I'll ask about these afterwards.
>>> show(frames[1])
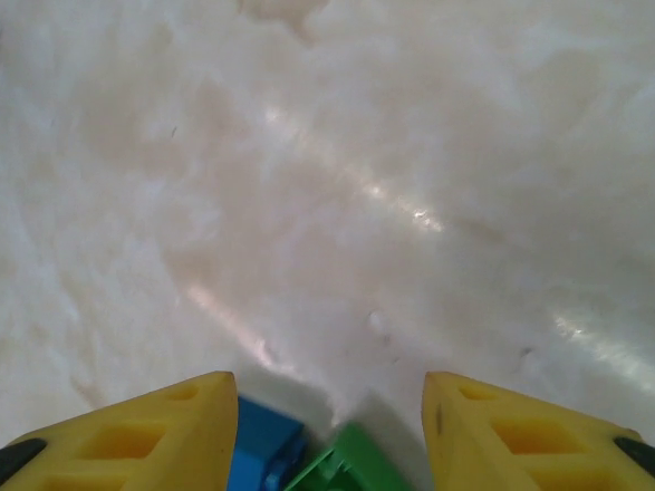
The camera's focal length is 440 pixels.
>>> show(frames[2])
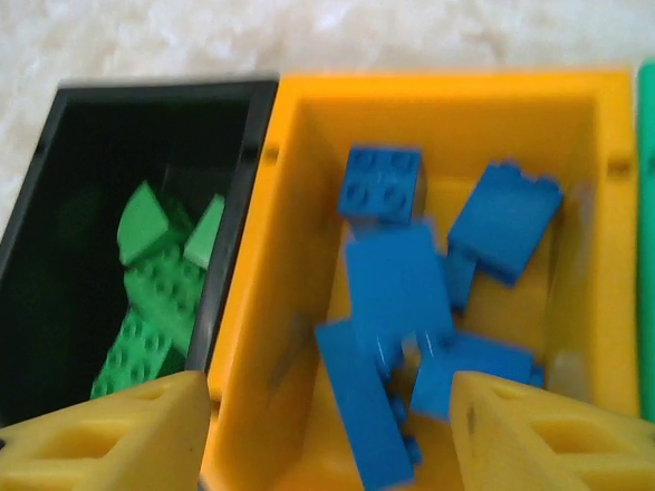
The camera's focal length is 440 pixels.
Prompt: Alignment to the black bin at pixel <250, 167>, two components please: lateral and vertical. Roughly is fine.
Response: Jog 3 cm to the left and 2 cm up.

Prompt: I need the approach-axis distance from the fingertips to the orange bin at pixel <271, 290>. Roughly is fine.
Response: Roughly 7 cm ahead of the tips.

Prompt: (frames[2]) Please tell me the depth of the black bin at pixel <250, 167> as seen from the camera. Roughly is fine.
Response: Looks like 16 cm.

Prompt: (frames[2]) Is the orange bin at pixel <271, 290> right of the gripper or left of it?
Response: Left.

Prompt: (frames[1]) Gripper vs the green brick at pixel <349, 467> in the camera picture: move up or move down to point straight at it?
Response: Should be down.

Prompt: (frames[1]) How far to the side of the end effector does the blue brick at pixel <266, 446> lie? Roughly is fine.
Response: My estimate is 2 cm to the left.

